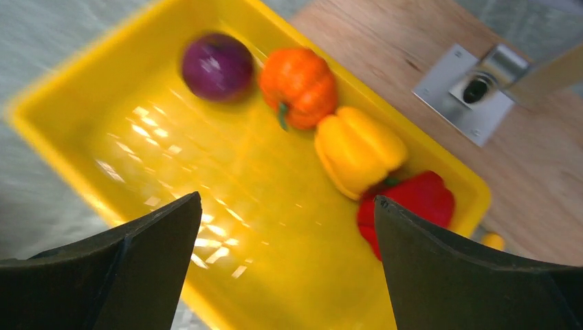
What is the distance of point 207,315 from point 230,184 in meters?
0.129

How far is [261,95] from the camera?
342 millimetres

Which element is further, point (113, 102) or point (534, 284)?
point (113, 102)

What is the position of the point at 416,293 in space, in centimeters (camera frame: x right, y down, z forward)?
(3.8, 4.2, 9.5)

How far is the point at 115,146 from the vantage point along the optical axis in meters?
0.311

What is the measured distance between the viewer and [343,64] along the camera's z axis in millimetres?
354

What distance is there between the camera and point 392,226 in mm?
119

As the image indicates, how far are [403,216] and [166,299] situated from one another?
0.308 feet

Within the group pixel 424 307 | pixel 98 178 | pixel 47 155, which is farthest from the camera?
pixel 98 178

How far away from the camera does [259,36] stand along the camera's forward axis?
1.100 feet

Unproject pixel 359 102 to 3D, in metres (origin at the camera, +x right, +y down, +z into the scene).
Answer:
(0.061, -0.060, 0.293)

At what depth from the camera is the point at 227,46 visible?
0.295 metres

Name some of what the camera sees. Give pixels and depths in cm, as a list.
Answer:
- yellow tray [227, 227]: 29.9 cm
- food [357, 148]: 26.6 cm

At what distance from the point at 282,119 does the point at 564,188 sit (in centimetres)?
33.1

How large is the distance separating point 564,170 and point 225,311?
15.70 inches

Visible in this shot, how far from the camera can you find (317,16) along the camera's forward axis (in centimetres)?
37.1

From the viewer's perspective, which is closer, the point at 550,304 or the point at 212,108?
the point at 550,304

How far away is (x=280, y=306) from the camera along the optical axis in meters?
0.284
